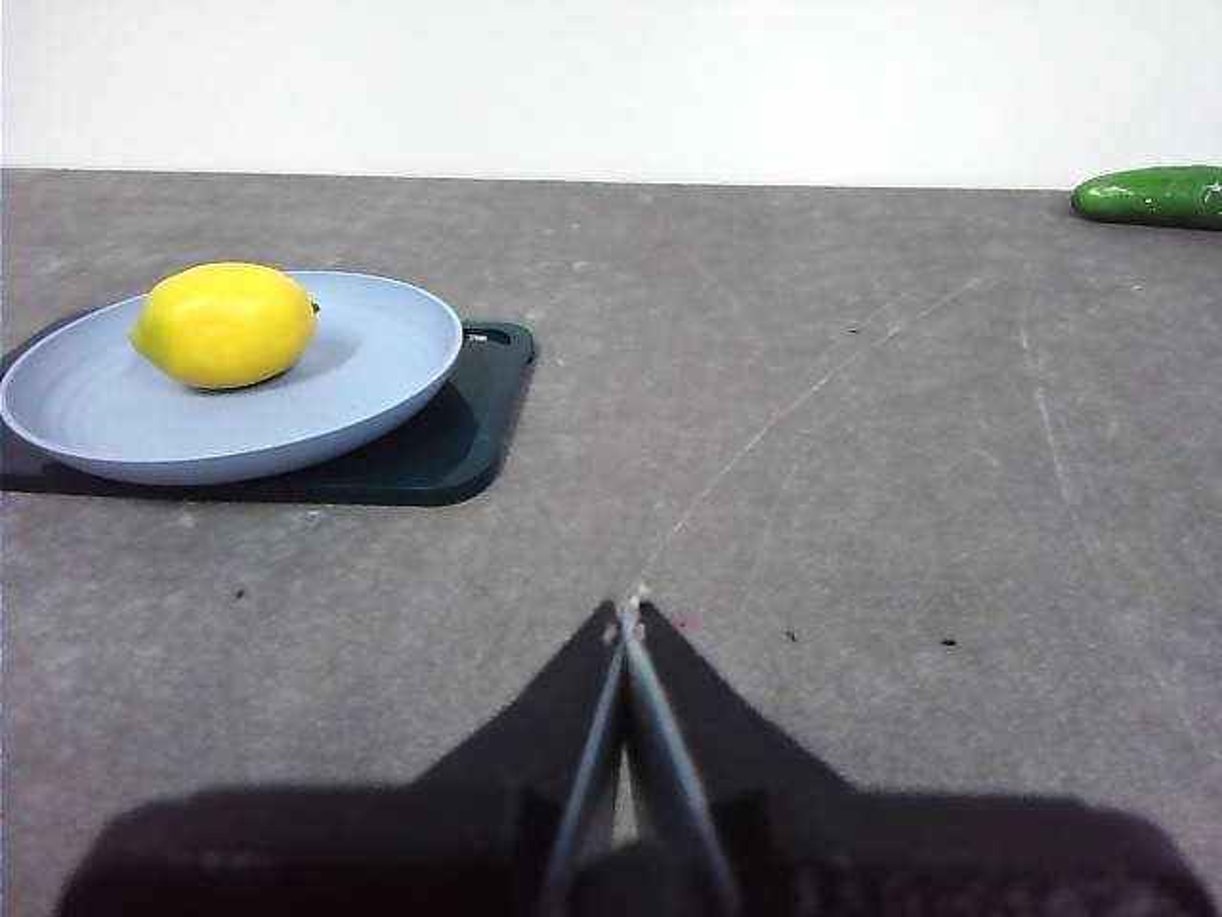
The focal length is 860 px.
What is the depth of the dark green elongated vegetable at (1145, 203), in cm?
64.1
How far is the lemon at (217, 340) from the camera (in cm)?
39.2
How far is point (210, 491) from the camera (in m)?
0.358
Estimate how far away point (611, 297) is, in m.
0.532
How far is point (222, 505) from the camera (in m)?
0.355
